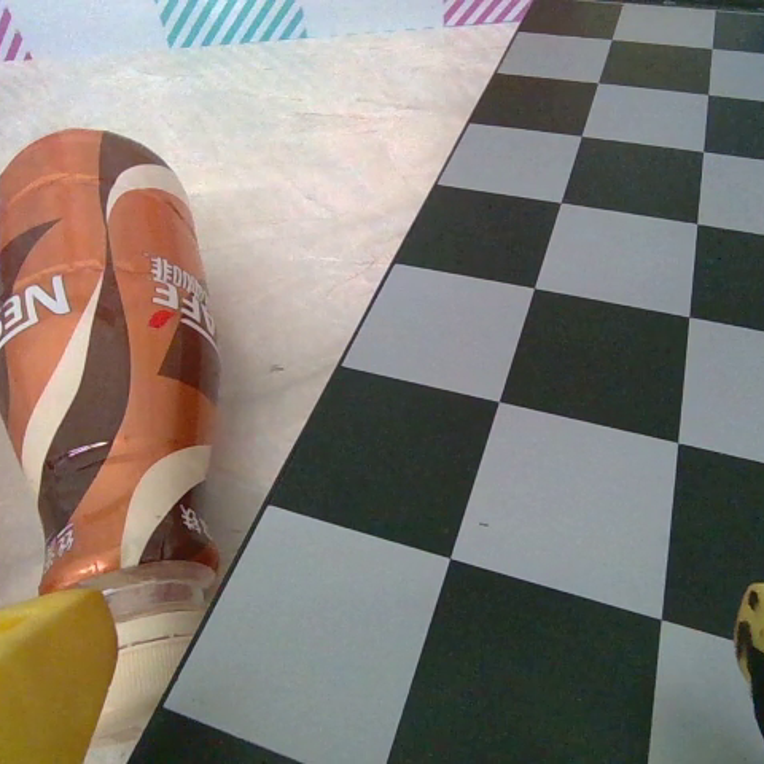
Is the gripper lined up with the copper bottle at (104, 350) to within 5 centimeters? No.
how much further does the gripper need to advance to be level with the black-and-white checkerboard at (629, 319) Looks like 3.2 inches.
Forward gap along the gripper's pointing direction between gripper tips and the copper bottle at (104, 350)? 2.6 inches or so.
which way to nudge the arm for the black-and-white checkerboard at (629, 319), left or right From what I can see, right.
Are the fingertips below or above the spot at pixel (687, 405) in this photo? The fingertips appear below the spot at pixel (687, 405) in the photo.
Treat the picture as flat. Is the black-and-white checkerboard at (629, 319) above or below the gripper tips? The black-and-white checkerboard at (629, 319) appears above the gripper tips in the picture.
